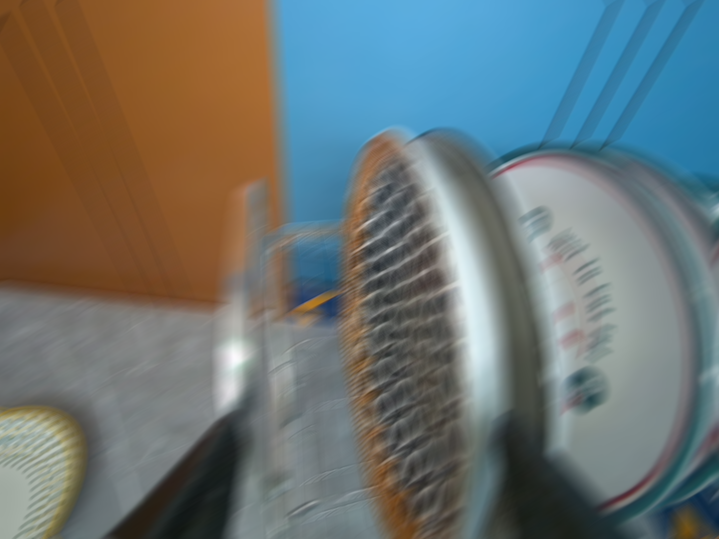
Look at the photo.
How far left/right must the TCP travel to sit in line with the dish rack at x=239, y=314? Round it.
6 centimetres to the left.
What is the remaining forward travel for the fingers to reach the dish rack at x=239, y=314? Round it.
Something like 5 centimetres.
